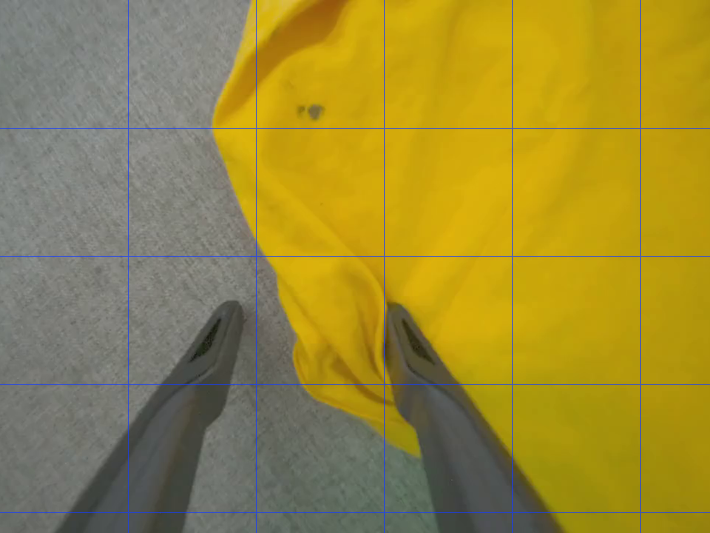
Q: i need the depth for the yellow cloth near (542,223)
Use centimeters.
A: 10 cm.
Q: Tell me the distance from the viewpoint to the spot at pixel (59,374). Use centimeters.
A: 10 cm.
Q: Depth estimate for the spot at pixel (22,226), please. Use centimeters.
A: 10 cm.
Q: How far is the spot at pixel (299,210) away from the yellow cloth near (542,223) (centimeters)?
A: 6 cm.
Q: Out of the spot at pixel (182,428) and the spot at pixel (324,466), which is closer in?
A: The spot at pixel (182,428).
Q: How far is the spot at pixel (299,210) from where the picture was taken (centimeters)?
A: 9 cm.
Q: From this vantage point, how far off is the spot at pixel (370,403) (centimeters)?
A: 9 cm.
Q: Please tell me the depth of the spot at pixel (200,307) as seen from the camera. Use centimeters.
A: 10 cm.
